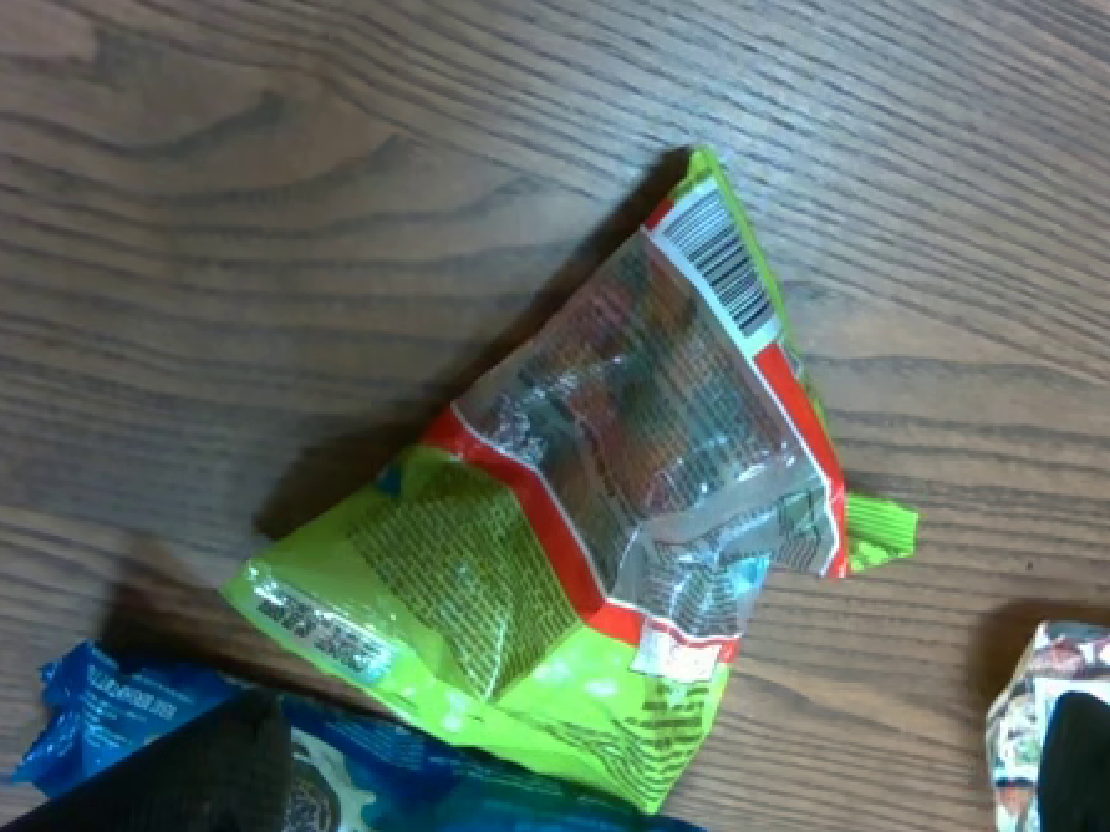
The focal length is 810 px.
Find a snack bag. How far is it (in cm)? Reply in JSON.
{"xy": [518, 589], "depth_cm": 20.3}
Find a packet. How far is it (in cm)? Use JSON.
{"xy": [426, 818], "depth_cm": 22.4}
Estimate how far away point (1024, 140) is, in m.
0.222
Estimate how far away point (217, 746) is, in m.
0.079
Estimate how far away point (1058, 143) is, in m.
0.224
